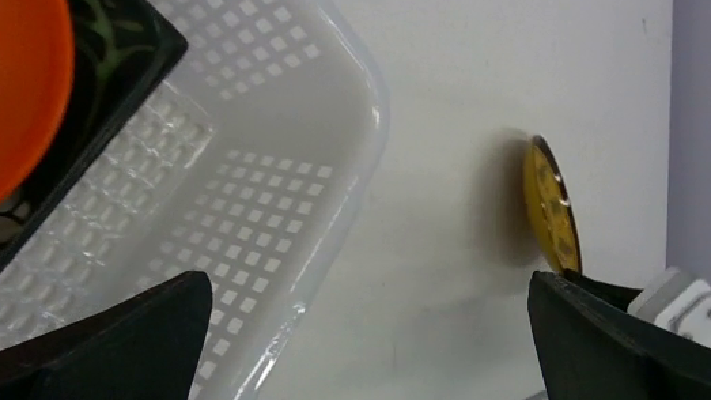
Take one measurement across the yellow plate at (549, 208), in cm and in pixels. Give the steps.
True size ≈ 12.2 cm
Edges: (532, 140), (564, 268)
Apparent size = √((564 - 532)² + (268 - 140)²) = 132 px
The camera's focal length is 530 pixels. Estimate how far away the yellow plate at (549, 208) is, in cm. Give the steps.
Depth = focal length × true size / apparent size = 530 × 12.2 / 132 = 49.0 cm
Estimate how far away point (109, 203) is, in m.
0.267
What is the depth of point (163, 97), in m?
0.282
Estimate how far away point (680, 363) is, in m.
0.080
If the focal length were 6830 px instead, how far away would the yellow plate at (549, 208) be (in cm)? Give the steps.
Depth = focal length × true size / apparent size = 6830 × 12.2 / 132 = 631.3 cm
